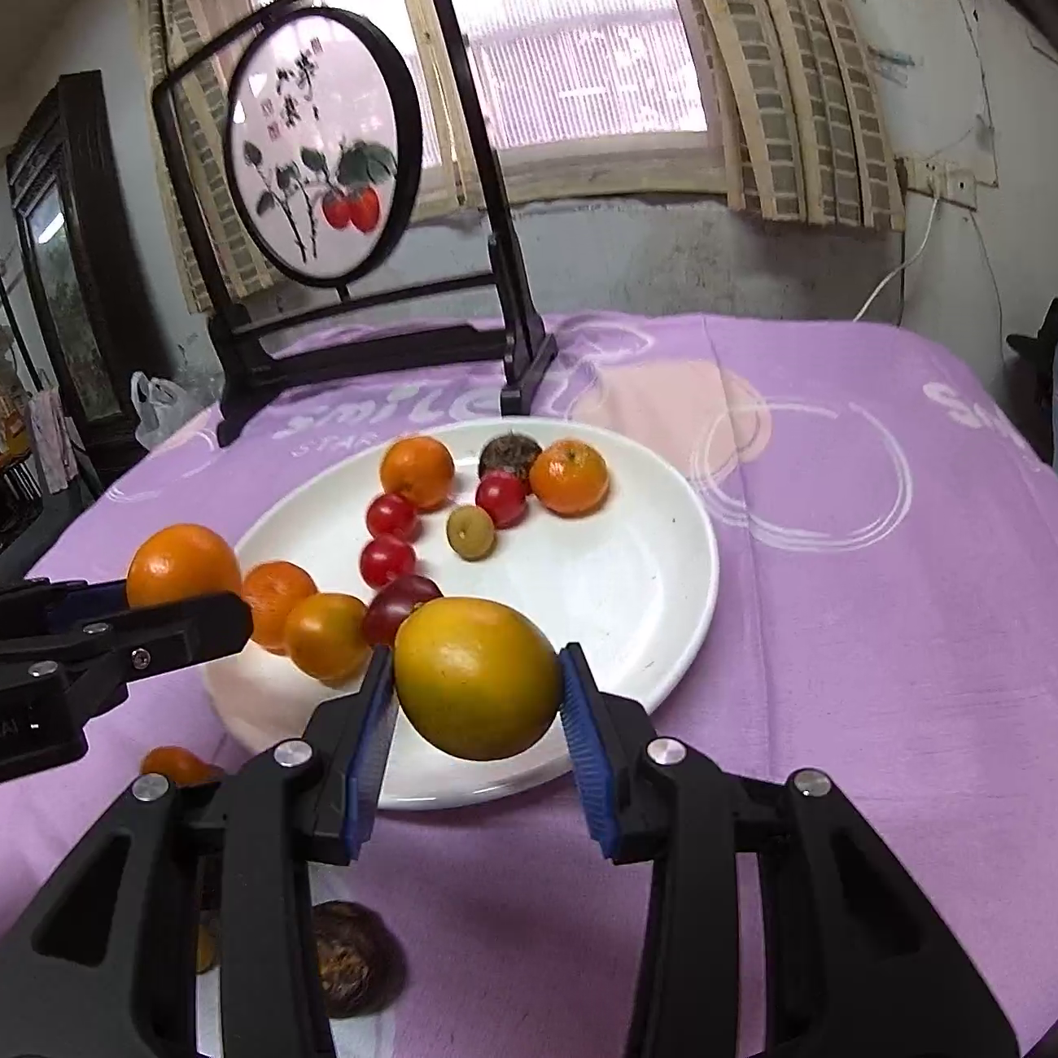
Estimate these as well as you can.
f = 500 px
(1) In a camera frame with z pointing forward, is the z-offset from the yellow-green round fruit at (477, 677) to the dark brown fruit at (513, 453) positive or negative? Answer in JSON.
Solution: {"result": "positive"}
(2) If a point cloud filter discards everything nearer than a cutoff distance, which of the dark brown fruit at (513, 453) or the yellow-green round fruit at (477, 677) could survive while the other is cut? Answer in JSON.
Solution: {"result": "the dark brown fruit"}
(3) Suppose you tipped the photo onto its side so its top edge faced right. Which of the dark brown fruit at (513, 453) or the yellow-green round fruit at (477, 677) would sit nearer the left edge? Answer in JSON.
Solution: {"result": "the yellow-green round fruit"}
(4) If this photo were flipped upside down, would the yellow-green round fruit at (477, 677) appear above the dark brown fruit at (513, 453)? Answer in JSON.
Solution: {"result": "yes"}
